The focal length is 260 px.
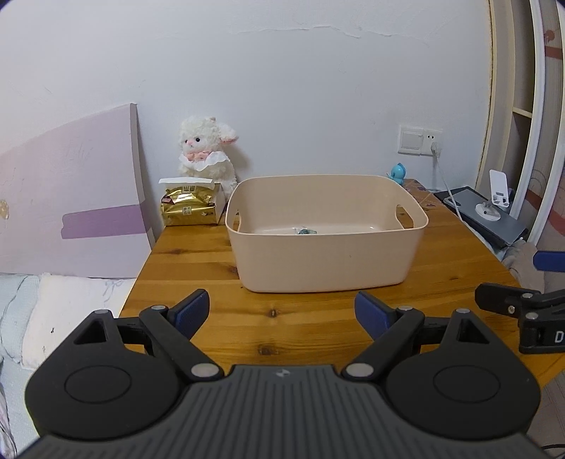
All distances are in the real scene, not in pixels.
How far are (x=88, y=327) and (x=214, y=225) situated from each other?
1.670 feet

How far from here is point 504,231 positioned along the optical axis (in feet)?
1.91

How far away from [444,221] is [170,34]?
0.87 meters

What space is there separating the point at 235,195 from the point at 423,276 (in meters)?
0.36

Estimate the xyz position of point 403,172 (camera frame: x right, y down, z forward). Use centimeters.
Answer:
(35.0, -16.8, 70.7)

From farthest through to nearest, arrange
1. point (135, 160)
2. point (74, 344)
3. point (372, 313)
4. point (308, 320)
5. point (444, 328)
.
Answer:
point (135, 160), point (308, 320), point (372, 313), point (444, 328), point (74, 344)

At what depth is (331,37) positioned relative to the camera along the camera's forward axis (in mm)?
567

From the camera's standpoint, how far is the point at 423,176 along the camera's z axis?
2.641ft

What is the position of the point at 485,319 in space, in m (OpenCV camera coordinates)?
(0.323, 0.144, 0.312)

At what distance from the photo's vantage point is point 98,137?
0.59 metres

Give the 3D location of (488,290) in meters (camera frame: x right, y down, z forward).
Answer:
(0.138, 0.041, 0.135)

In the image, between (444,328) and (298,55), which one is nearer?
(444,328)

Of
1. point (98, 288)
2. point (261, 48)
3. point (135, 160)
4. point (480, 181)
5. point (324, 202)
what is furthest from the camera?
point (480, 181)

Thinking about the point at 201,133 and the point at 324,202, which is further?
the point at 201,133

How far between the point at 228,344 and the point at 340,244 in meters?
0.20

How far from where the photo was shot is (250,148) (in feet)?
2.38

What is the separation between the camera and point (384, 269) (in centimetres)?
36.0

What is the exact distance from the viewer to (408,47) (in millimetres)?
576

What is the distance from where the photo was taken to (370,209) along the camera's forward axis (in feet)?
1.69

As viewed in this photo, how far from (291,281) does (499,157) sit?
0.99 meters

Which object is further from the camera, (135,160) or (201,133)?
(135,160)

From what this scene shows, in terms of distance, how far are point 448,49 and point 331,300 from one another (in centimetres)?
83.9

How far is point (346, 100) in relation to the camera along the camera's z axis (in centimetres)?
66.7
